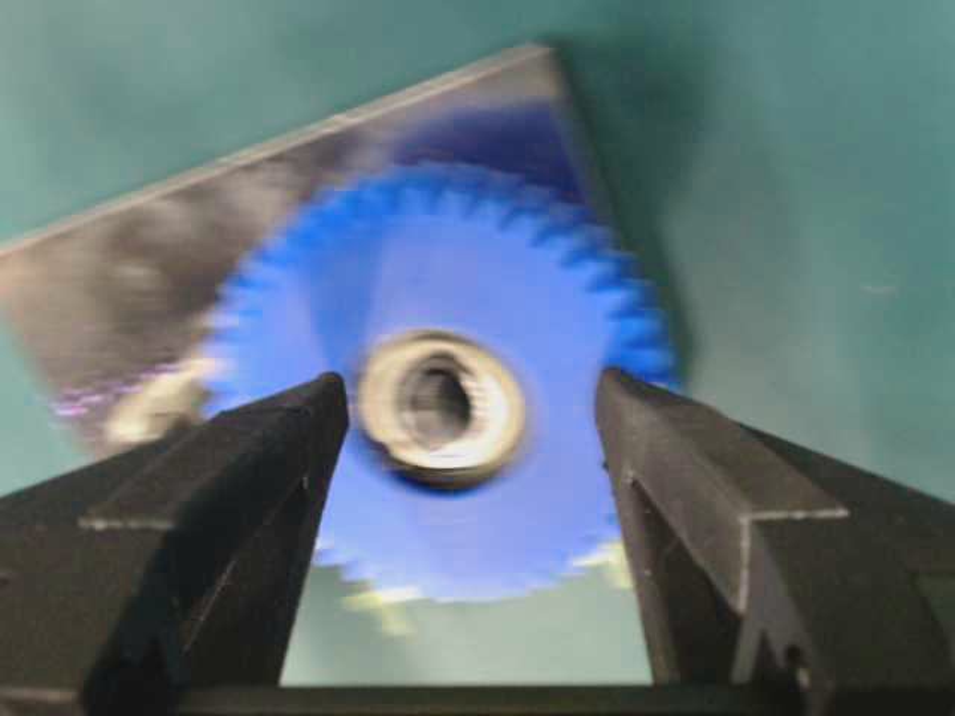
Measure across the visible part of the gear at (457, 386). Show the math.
Physical size ~ 8.3 cm
Endpoints: (316, 200), (584, 554)
Size in the image = sqrt((584 - 316)**2 + (554 - 200)**2) = 444 px
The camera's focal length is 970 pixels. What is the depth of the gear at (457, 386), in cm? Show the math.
Depth = focal length * physical size / size in the image = 970 * 8.3 / 444 = 18.1 cm
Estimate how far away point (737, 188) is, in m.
0.22
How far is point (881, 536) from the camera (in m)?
0.09
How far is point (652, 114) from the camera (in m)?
0.22
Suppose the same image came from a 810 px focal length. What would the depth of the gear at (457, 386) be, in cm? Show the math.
Depth = focal length * physical size / size in the image = 810 * 8.3 / 444 = 15.1 cm
